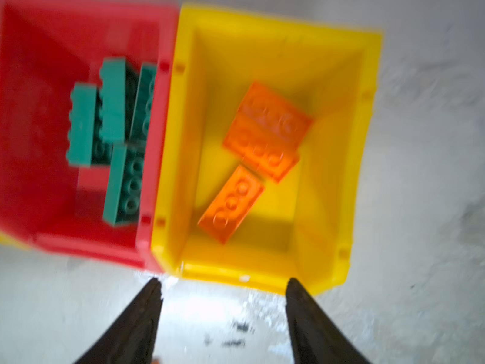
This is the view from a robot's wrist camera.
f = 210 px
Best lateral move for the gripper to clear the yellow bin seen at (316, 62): left.
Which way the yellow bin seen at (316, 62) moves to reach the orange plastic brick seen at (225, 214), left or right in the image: left.
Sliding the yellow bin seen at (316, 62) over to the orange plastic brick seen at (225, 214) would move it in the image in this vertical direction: down.
